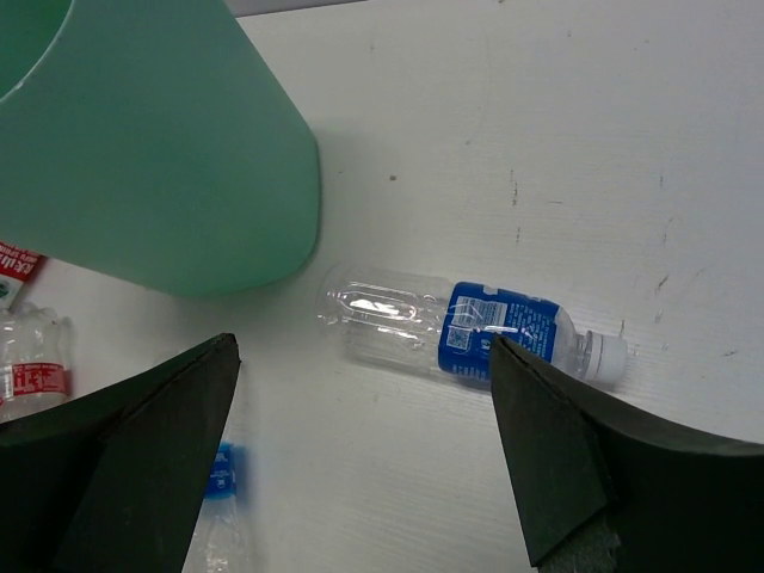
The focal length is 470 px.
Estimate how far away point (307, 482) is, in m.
0.369
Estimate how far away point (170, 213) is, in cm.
29.4
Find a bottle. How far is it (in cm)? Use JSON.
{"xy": [401, 321], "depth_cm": 38.2}
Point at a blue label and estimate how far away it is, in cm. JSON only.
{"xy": [481, 310], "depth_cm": 30.2}
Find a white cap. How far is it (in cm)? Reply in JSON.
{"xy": [605, 367], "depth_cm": 29.2}
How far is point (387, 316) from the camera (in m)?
0.387
